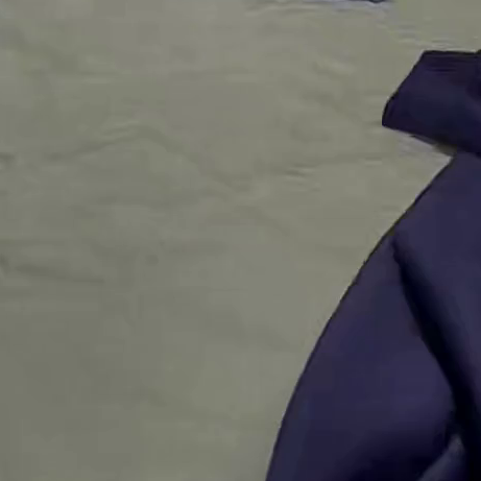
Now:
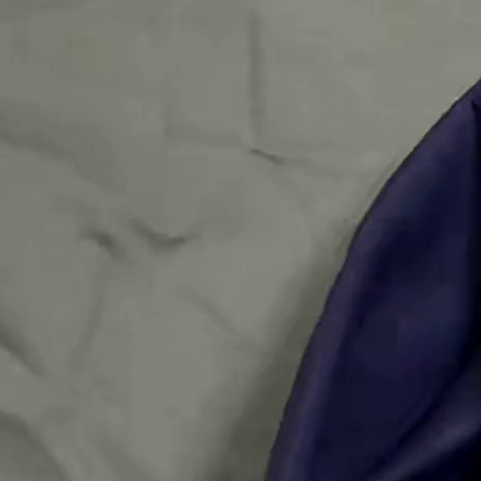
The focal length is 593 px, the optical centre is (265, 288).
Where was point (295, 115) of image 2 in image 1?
out of view
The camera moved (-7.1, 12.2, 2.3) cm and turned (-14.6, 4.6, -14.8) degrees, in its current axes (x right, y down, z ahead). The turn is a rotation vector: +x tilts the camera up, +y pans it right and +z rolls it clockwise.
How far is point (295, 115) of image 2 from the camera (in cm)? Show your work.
Match in image 1: out of view, so can't triangulate
Depth ≈ 16.1 cm
